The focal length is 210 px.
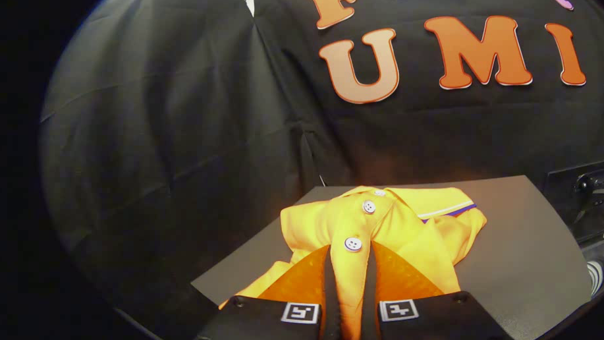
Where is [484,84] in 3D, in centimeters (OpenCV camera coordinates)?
(59.4, -32.8, 45.4)

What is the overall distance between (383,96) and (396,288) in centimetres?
76.8

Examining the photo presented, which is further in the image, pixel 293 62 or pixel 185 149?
pixel 293 62

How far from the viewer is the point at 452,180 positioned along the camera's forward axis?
678 millimetres

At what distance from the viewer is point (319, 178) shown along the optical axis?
1.027 m

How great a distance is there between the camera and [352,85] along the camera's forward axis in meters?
0.744

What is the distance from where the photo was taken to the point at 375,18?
1.827 ft

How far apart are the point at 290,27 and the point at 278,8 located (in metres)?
0.160

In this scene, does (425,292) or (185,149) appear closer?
(425,292)

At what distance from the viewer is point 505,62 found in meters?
0.359

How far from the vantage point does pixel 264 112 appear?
2.684ft

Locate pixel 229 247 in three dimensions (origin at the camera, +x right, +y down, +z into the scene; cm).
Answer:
(-27.7, 31.9, 69.1)

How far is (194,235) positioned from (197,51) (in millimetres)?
702

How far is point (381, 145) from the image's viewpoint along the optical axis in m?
0.797

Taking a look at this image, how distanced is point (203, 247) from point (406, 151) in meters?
0.850

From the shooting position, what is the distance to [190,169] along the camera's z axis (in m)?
0.604

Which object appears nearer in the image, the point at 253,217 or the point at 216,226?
the point at 216,226
